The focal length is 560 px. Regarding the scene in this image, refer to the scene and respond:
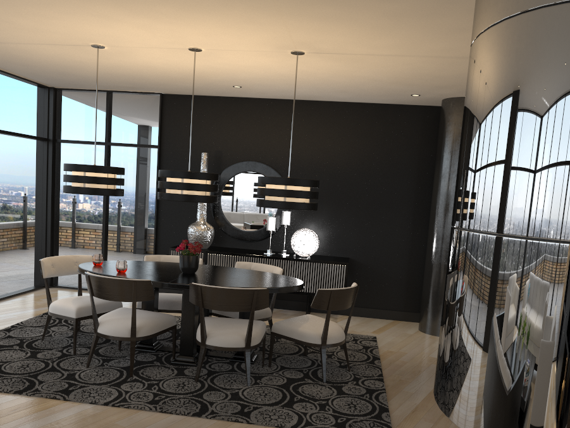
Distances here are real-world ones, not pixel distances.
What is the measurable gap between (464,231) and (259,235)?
5724 millimetres

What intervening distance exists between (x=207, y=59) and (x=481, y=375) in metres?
4.40

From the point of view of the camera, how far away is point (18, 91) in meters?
6.98

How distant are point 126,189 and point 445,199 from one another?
416 cm

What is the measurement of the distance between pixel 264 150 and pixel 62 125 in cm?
282

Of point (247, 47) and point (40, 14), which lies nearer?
point (40, 14)

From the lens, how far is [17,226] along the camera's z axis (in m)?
7.06

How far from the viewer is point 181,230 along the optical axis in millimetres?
7536

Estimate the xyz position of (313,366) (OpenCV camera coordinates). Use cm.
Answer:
(26, 137, 494)

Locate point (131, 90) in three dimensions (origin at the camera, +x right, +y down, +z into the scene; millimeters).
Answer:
(-2036, -1621, 7491)

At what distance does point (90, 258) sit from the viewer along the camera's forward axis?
5.47 metres

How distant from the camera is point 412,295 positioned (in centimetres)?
719

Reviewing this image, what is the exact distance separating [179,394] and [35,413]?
0.99 metres

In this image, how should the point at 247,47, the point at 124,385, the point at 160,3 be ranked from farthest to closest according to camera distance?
the point at 247,47, the point at 124,385, the point at 160,3

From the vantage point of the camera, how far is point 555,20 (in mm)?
1472

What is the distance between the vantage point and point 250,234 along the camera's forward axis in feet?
24.2

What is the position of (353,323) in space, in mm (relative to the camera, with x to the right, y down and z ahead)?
(853, 1357, 6842)

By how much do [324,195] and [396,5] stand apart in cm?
388

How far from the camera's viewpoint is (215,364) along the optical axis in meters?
4.80

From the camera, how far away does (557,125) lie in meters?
1.46

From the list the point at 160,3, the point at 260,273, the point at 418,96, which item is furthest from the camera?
the point at 418,96

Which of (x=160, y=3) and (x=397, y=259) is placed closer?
(x=160, y=3)

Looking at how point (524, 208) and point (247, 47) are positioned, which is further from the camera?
point (247, 47)
